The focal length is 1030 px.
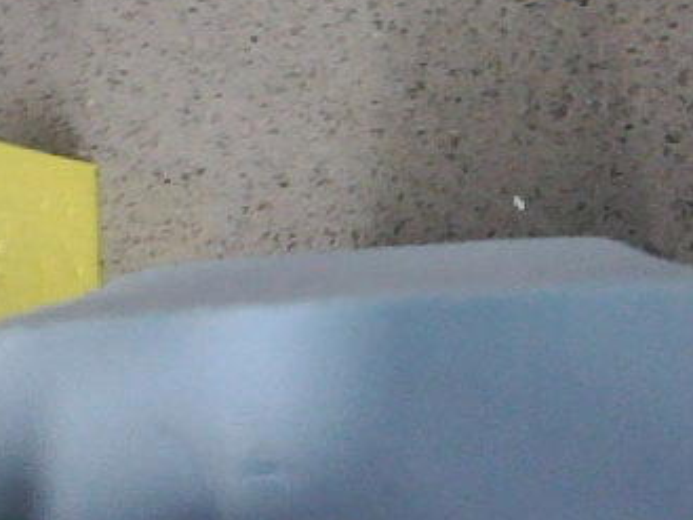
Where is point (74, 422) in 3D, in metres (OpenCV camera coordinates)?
(-0.020, 0.012, 0.079)

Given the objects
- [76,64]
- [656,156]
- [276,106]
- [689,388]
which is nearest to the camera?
[689,388]

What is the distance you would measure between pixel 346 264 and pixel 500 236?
155 mm

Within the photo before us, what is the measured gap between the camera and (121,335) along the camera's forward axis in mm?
78

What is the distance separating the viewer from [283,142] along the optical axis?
0.287 m

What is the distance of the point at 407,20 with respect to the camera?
0.273 m

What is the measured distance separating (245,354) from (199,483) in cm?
1.0

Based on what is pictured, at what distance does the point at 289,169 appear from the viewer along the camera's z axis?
28.6 cm

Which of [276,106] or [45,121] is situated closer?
[276,106]

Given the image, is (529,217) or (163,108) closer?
(529,217)

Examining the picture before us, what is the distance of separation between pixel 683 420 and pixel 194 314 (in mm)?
36

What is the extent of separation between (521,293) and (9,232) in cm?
23.0

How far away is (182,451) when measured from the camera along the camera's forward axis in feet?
0.258

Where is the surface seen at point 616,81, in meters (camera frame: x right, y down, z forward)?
(0.066, -0.043, 0.246)

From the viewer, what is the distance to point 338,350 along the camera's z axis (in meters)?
0.077

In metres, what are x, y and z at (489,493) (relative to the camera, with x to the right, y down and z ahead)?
(0.010, 0.017, 0.077)

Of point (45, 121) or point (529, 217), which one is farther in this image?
point (45, 121)

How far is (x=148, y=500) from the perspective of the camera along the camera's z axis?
79 millimetres

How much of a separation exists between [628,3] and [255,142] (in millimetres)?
109

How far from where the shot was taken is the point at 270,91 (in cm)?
29.1

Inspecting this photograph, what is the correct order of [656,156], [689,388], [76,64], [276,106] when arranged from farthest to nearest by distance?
[76,64], [276,106], [656,156], [689,388]

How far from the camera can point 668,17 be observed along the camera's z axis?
0.241m
